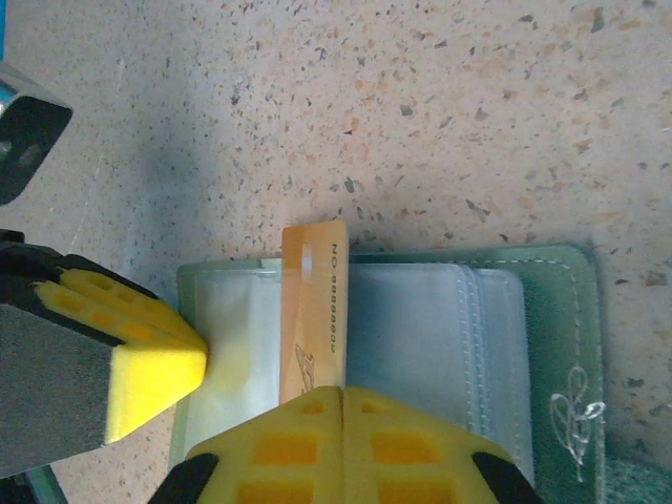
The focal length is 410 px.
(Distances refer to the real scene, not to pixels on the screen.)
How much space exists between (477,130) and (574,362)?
56 mm

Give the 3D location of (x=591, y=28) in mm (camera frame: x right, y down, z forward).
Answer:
(51, -46, 82)

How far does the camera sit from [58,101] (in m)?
0.136

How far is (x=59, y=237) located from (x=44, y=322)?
228 millimetres

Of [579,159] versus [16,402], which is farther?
[16,402]

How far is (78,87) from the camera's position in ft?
0.936

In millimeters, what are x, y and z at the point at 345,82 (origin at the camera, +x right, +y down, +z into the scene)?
(3, -53, 124)

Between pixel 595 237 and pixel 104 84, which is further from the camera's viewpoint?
pixel 104 84

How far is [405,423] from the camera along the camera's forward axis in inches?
2.86

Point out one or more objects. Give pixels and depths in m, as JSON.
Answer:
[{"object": "table", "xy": [420, 105], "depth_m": 0.107}, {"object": "open card holder", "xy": [557, 336], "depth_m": 0.085}]

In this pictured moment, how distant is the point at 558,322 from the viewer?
0.085 m

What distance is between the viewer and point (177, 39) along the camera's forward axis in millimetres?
193

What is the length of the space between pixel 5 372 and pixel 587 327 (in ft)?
0.508

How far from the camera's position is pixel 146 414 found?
5.53 inches

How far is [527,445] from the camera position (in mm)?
84

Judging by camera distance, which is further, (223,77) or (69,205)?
(69,205)

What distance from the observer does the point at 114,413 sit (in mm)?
132
